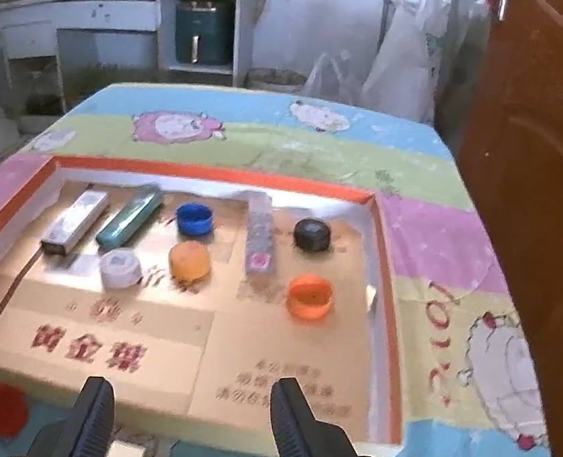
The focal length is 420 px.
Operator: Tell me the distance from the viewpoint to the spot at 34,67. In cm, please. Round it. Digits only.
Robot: 171
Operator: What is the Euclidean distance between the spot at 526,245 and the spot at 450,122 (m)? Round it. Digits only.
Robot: 0.95
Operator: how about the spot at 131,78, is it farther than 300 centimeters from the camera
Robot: no
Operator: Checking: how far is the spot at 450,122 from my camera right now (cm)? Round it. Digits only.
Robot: 151
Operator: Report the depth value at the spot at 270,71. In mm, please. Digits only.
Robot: 1977
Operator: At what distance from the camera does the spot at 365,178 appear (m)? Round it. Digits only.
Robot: 0.45
